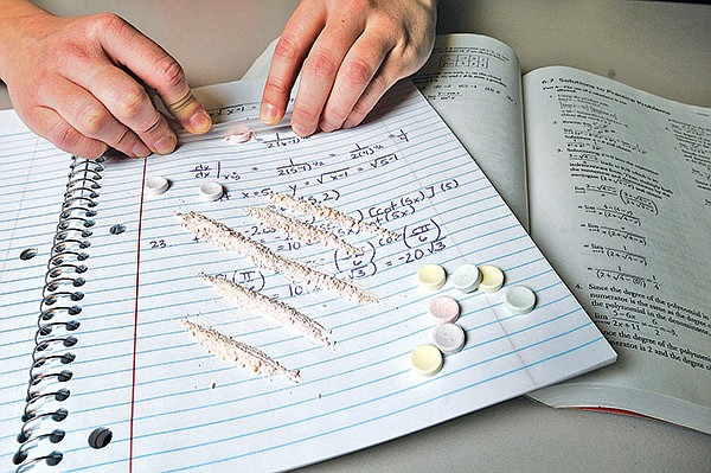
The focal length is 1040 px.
### From this vantage point, how far off is the textbook page at (473, 107)? [meters] Number only.
0.591

### From this vantage point, how far off is the white powder line at (270, 259)? [meters] Number only.
0.502

### From this vantage point, how far off is the open textbook at (600, 212)? [meters] Number only.
0.534

### From this vantage point, how far off is the surface at (74, 179)? [meters] Number only.
0.553

### From this vantage point, how far off is the surface at (610, 183)? [meters] Number only.
0.552

